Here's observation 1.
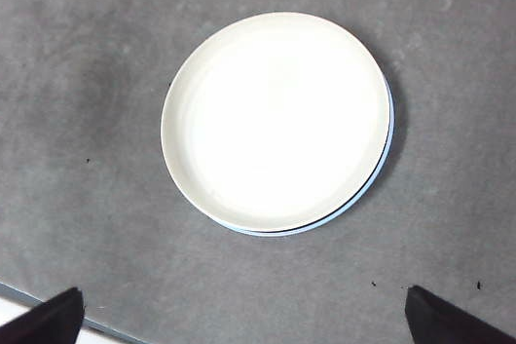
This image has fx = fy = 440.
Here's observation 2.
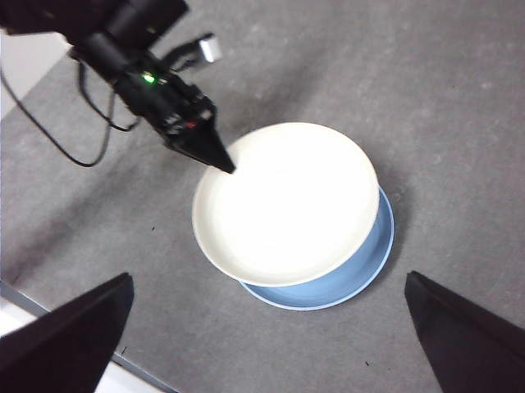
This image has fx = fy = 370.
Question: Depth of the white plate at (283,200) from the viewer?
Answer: 0.419 m

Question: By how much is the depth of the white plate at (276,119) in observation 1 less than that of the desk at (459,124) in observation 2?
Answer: 0.063 m

